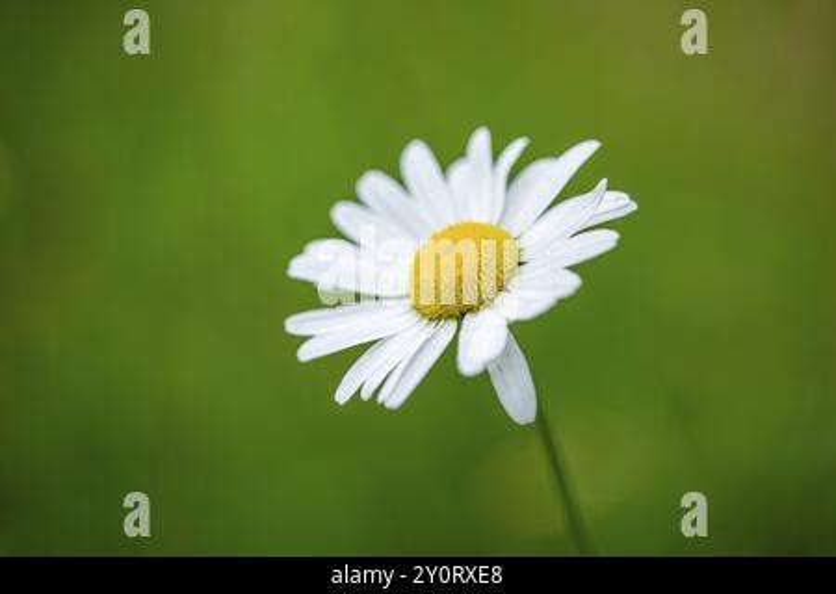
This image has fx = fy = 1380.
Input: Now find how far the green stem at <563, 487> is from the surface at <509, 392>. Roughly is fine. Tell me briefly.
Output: approx 14 mm
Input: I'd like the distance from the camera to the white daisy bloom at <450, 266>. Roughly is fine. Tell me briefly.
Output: Approximately 174 mm.
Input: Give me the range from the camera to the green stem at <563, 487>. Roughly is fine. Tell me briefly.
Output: 166 mm or so.
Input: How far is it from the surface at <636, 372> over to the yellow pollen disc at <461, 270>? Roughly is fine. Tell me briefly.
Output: Around 59 mm.
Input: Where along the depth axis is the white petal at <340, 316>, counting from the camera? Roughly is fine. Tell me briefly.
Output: Roughly 182 mm.
